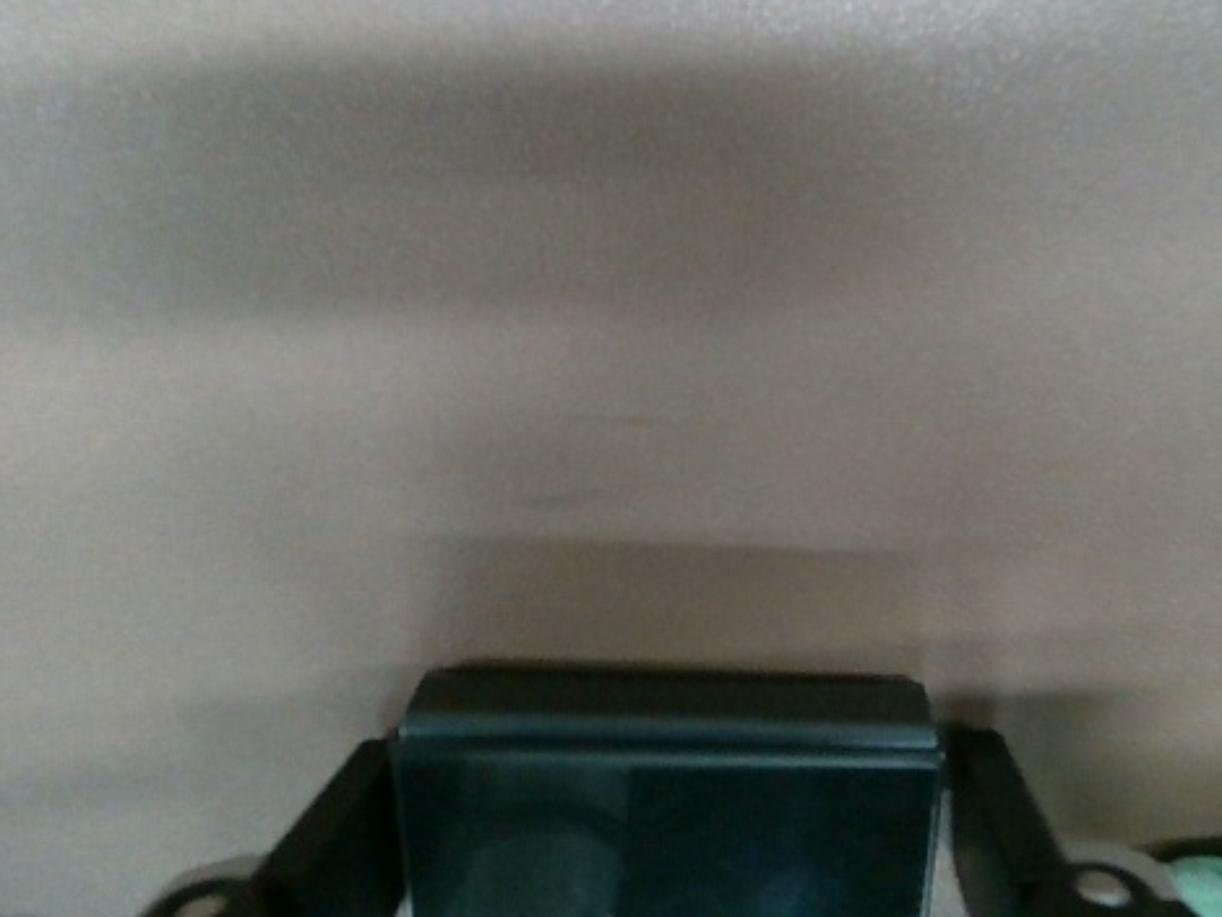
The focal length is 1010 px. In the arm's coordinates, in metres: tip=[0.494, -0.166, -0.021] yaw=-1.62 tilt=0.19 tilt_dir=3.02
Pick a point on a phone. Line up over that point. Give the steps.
Phone: pixel (665, 847)
Where the gripper would land: (682, 761)
Offset right in the image ≈ 0.000 m
Offset up in the image ≈ 0.009 m (measured in the arm's xy plane; from this camera angle, the point appears below the landing spot)
Image right, in the arm's axes = (cos(yaw), sin(yaw)) = (cos(-1.62), sin(-1.62)) = (-0.049, -0.999)
Image up, in the arm's axes = (-sin(yaw), cos(yaw)) = (0.999, -0.049)
Move = offset right · image right + offset up · image up = 0.000 · (-0.049, -0.999) + 0.009 · (0.999, -0.049) = (0.009, 0.000) m
New position = tip + move = (0.494, -0.166) + (0.009, 0.000) = (0.503, -0.166) m
Distance to move = √(0.009² + 0.000²) = 0.009 m
Lined up before the move (within 0.02 m)? 0.009 < 0.02, so yes
